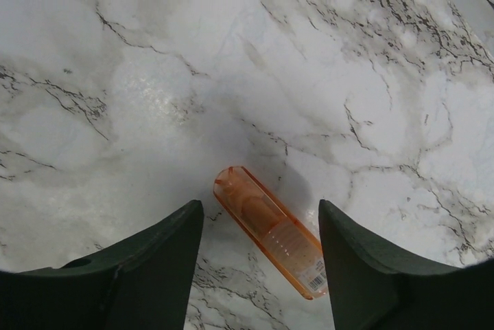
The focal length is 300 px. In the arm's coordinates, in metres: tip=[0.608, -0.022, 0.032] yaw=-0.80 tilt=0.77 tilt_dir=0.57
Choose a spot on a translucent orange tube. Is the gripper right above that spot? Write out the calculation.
Translucent orange tube: at (269, 230)
Spot straight below the gripper: (260, 206)
Error right in the image ≈ 0.004 m
Error up in the image ≈ -0.011 m
Image right, in the arm's axes = (cos(yaw), sin(yaw)) = (cos(-0.80), sin(-0.80)) = (0.697, -0.717)
Image up, in the arm's axes = (-sin(yaw), cos(yaw)) = (0.717, 0.697)
Move = error right × image right + error up × image up = 0.004 × (0.697, -0.717) + (-0.011) × (0.717, 0.697) = (-0.005, -0.011) m
Goal = tip + move = (0.608, -0.022) + (-0.005, -0.011) = (0.603, -0.033) m
Length of the move = √((-0.005)² + (-0.011)²) = 0.012 m
Lined up (within 0.02 m)? 0.012 < 0.02, so yes
